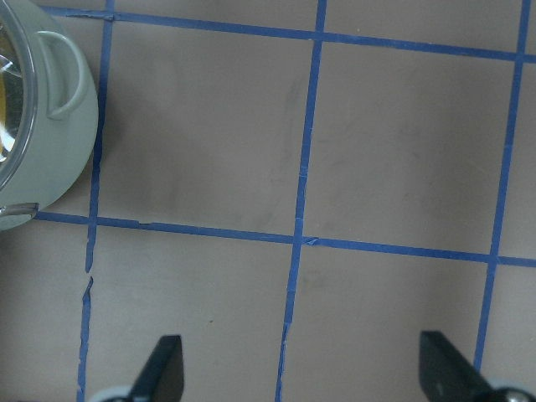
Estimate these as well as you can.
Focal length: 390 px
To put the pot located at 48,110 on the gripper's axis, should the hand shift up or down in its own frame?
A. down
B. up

B.

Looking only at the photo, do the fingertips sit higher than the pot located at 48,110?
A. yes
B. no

B.

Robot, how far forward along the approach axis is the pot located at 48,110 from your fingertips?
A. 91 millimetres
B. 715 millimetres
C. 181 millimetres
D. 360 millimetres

C.

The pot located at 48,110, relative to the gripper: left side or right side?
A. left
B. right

A.

